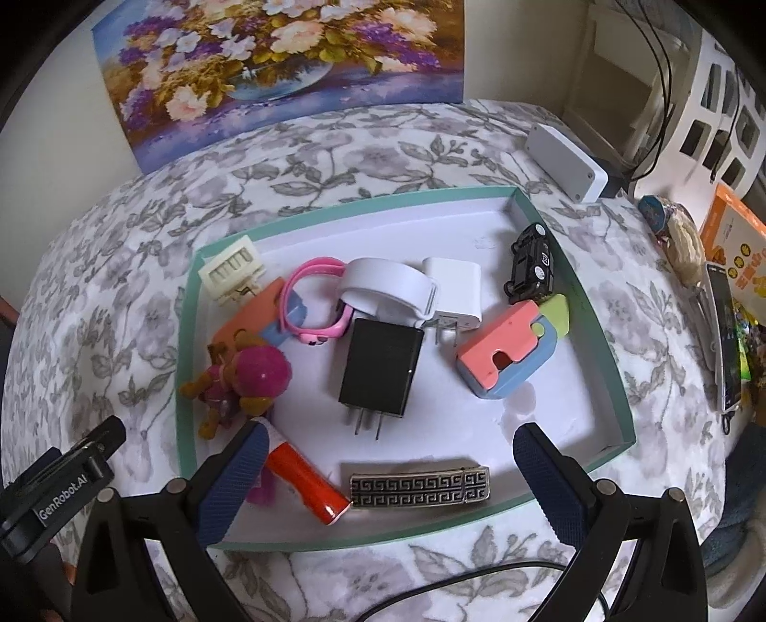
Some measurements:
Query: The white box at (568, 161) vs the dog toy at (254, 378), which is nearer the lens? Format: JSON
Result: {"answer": "dog toy"}
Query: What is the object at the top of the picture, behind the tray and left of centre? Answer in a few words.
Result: A painting of flowers
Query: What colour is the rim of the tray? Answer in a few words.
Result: Teal green
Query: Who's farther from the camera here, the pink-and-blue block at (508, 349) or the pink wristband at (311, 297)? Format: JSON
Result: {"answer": "pink wristband"}
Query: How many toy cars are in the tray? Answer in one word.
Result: One
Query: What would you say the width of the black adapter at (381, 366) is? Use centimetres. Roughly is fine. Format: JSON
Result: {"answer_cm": 4}
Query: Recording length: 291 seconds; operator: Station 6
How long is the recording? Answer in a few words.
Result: 291 seconds
